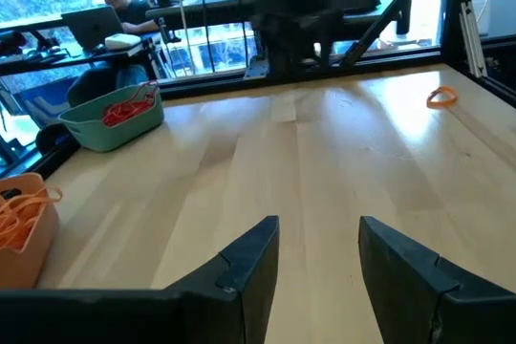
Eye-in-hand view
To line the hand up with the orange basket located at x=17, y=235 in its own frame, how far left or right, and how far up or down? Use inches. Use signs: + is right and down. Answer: [-11.1, 4.1]
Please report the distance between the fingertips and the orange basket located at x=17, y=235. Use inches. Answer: 13.5
